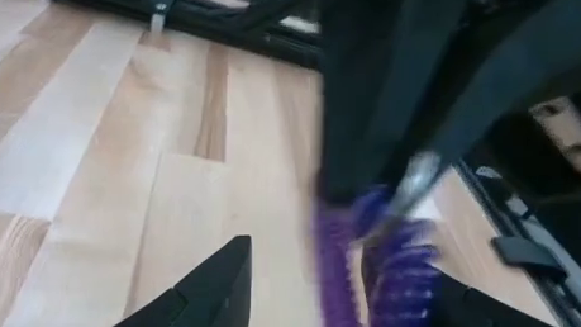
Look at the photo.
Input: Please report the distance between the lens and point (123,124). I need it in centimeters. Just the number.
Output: 27.9
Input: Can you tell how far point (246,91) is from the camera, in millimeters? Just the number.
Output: 384
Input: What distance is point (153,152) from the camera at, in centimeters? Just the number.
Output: 26.7
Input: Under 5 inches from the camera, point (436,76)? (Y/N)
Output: Y
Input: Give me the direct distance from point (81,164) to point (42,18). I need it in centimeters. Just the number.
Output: 20.5
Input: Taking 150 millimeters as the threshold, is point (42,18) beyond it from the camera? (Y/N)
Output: Y
